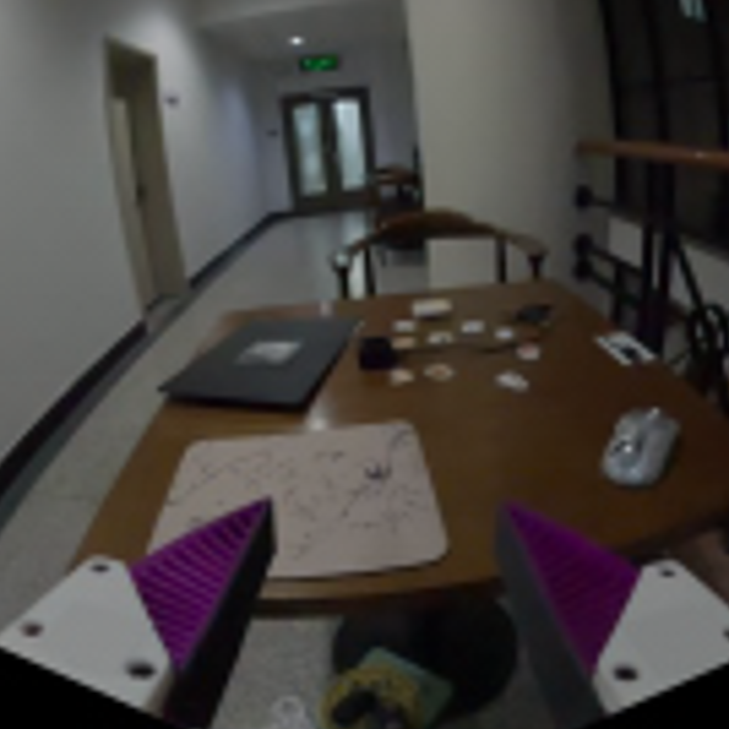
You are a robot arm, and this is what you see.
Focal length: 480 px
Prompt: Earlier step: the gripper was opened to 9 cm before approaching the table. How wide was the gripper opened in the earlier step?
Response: 9 cm

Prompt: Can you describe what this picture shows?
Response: A gripper with purple ridged pads faces a brown wooden table holding a mouse, a pale mat, a dark flat item and some small pieces, with a chair and a hallway behind it.

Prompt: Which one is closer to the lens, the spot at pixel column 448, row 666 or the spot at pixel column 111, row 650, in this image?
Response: the spot at pixel column 111, row 650

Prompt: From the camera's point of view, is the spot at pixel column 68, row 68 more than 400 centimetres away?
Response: no

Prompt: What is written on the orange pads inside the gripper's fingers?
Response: The pads are purple, with no visible writing.

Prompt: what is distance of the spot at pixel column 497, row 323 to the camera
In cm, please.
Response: 78.7 centimetres

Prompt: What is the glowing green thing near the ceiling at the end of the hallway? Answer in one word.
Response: Sign

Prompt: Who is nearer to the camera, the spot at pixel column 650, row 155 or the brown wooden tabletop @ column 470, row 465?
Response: the brown wooden tabletop @ column 470, row 465

